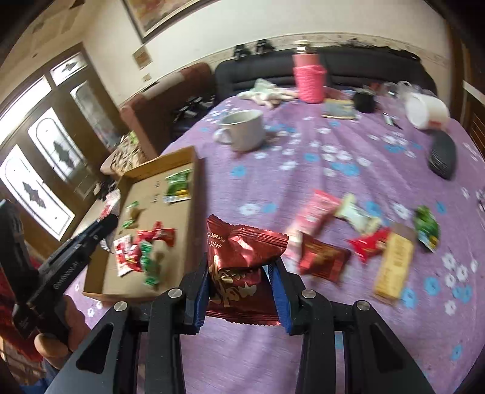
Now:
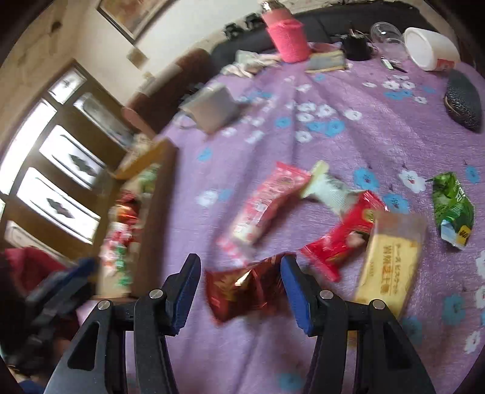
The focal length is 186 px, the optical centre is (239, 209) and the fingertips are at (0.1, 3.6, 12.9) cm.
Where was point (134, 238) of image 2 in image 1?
[162, 237]
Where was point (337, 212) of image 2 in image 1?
[360, 227]
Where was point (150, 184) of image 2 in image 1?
[179, 187]
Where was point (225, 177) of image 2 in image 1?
[265, 193]
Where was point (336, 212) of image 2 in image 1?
[359, 227]
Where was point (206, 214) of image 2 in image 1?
[251, 222]
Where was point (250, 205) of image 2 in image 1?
[302, 217]
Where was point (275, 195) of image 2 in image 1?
[321, 212]
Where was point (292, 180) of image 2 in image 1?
[330, 203]
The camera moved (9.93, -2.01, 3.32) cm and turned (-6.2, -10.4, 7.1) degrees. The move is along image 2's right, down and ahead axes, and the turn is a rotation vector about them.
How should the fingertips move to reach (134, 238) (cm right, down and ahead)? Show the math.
Match in image 1: (162, 237)
Lens distortion: too large to triangulate
Depth by eye ≈ 25.0 cm
Right of the camera ≈ -16.0 cm
Down from the camera ≈ 4.5 cm
Offset = (right, down, depth) − fingertips = (-16.0, 4.5, 25.0) − (0.1, 3.6, 12.9) = (-16.1, 0.9, 12.1) cm
Between the fingers? no
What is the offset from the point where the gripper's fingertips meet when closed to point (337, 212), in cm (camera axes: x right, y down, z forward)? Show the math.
Match in image 1: (360, 227)
Lens distortion: too large to triangulate
Depth by eye ≈ 12.1 cm
Right of the camera ≈ 7.1 cm
Down from the camera ≈ 0.2 cm
Offset = (right, down, depth) − fingertips = (7.1, 0.2, 12.1) − (0.1, 3.6, 12.9) = (7.0, -3.4, -0.8) cm
Between the fingers? no
